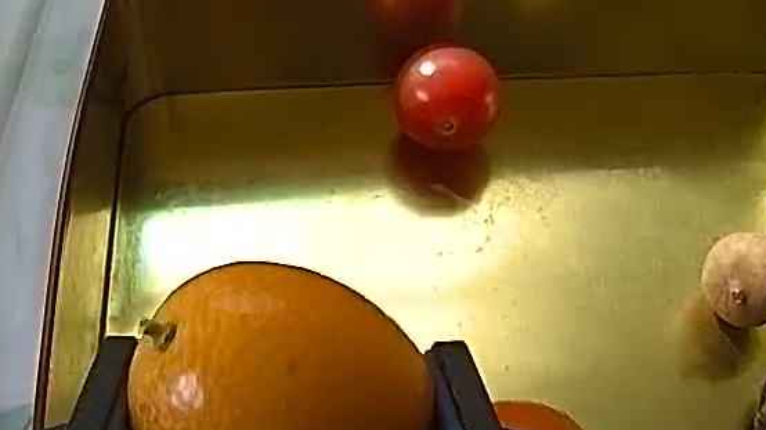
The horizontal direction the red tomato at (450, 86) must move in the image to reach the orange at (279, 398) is left.
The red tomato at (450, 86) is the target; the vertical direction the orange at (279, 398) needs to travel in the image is up.
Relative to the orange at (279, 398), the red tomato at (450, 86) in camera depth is farther.
